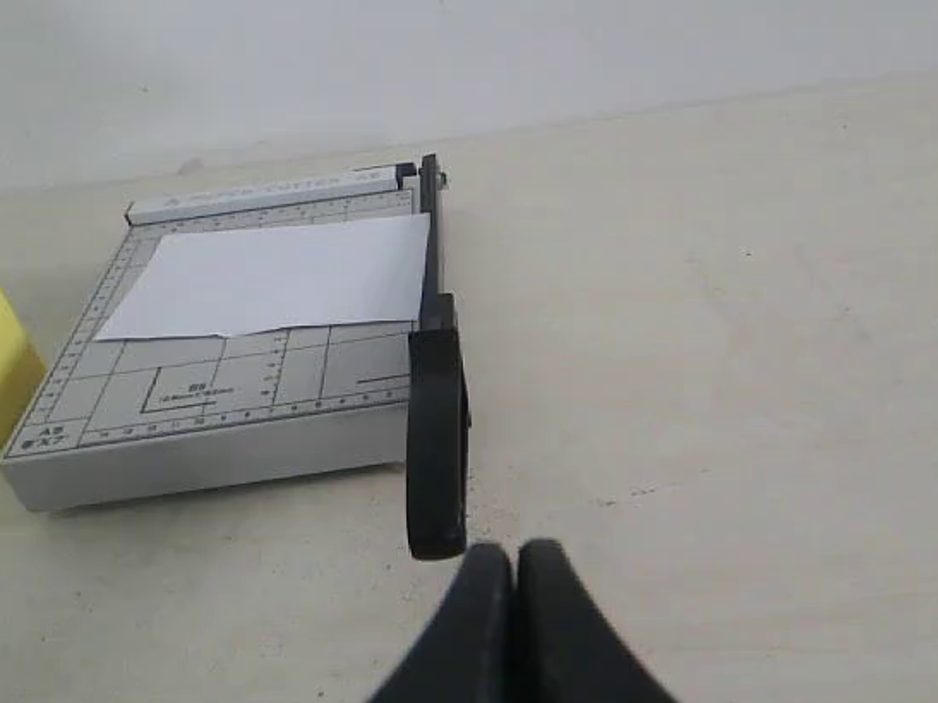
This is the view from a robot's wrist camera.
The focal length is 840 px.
lateral correction for the cutter blade at pixel (436,429):
0.025 m to the left
end effector lateral offset to the paper at pixel (271,278):
0.126 m to the left
remaining stroke from the jaw tips to the paper at pixel (271,278):
0.337 m
viewer distance to the cutter blade at pixel (436,429):
0.288 m
